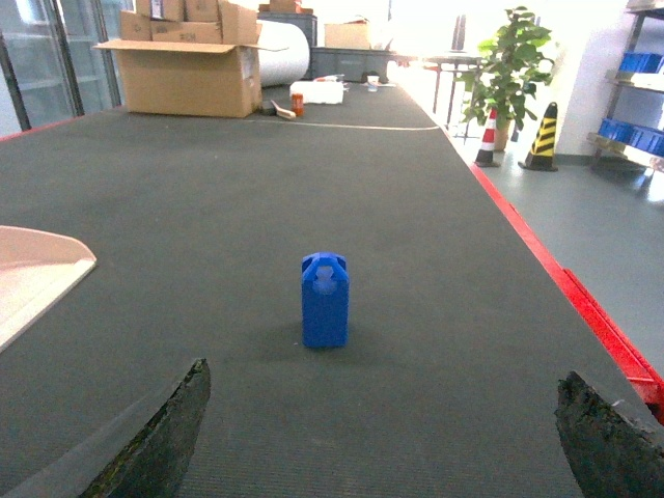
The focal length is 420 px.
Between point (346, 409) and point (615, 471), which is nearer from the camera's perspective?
point (615, 471)

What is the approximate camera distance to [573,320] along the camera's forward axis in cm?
47.9

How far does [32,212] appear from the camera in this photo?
708 millimetres

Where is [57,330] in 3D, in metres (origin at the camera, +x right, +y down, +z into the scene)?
(-0.292, 0.075, 0.431)

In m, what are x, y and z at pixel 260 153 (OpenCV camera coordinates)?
(-0.203, -0.279, 1.097)

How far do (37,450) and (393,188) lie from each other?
730 mm

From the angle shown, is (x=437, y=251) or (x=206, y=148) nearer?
(x=437, y=251)

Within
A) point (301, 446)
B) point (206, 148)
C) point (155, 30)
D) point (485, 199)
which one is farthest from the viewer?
point (155, 30)

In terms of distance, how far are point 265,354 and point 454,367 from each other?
185 mm

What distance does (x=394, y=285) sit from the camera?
0.530m

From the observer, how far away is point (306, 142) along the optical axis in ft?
4.022

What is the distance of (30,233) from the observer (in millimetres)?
525

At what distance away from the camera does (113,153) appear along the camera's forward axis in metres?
1.059

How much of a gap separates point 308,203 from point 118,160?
0.542m

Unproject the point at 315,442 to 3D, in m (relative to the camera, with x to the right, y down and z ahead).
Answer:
(-0.017, 0.144, 0.324)

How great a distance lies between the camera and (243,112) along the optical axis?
1.549m

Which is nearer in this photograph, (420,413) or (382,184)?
(420,413)

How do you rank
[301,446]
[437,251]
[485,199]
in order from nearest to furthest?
[301,446], [437,251], [485,199]

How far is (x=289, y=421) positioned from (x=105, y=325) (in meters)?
0.240

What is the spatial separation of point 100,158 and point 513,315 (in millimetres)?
1003

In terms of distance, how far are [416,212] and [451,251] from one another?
16.4 centimetres

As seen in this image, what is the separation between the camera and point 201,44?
1.453 m

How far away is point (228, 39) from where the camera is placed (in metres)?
1.430
